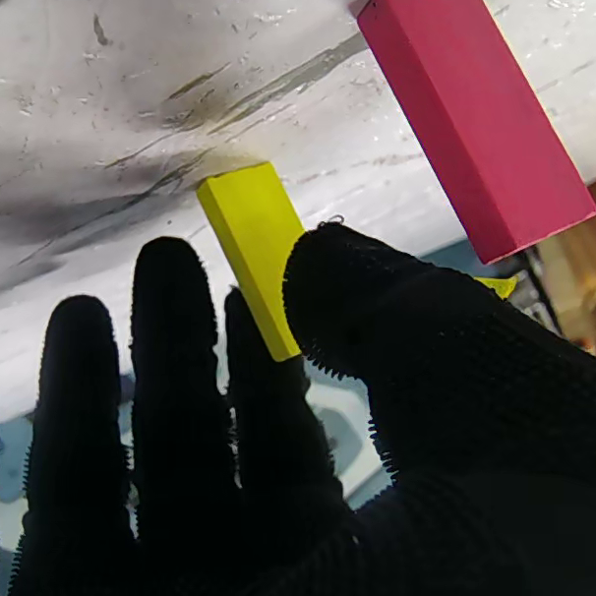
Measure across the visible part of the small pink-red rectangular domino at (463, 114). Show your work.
Actual span ≈ 1.9 cm
Opposite edges: (418, 138), (526, 82)
Span in the image = √((526 − 418)² + (138 − 82)²) = 122 px
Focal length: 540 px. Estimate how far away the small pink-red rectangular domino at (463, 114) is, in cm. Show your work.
Distance from the camera = focal length × actual span / span in the image = 540 × 1.9 / 122 = 8.4 cm
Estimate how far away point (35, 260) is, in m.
0.122
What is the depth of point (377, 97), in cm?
11.7
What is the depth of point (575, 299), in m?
1.110
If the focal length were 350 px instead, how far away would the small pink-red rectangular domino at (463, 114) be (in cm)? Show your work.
Distance from the camera = focal length × actual span / span in the image = 350 × 1.9 / 122 = 5.5 cm
